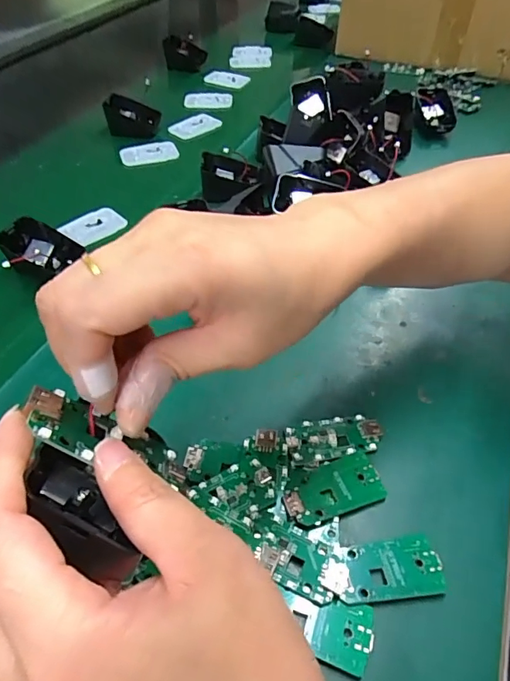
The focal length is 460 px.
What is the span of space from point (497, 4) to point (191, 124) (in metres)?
0.528

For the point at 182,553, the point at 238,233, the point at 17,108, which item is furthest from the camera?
the point at 17,108

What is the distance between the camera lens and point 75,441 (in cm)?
15.9

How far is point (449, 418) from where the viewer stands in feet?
1.067

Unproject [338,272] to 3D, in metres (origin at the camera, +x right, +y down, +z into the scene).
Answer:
(0.032, -0.026, 0.180)

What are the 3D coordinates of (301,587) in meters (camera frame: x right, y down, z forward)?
(0.025, 0.132, 0.247)

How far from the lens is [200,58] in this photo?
30.52 inches

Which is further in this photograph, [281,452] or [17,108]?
[17,108]

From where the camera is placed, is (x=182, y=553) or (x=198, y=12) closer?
(x=182, y=553)

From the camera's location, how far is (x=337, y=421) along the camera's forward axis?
0.319 meters

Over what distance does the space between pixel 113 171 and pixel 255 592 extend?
1.768 feet

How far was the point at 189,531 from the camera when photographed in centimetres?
13.7

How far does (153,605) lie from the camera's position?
0.384 ft

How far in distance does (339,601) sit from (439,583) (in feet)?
0.183

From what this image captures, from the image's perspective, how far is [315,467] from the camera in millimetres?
293

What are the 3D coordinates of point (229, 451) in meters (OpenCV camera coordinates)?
(-0.016, 0.071, 0.297)

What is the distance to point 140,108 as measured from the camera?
611 mm

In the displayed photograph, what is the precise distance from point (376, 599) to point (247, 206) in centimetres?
35.0

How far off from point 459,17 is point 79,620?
3.062 ft

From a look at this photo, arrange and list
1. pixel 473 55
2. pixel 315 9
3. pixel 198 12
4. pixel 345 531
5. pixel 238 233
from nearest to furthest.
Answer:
pixel 238 233 → pixel 345 531 → pixel 473 55 → pixel 315 9 → pixel 198 12

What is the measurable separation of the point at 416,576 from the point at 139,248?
226 mm

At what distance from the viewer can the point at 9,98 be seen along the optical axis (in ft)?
3.003

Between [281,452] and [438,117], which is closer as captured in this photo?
[281,452]
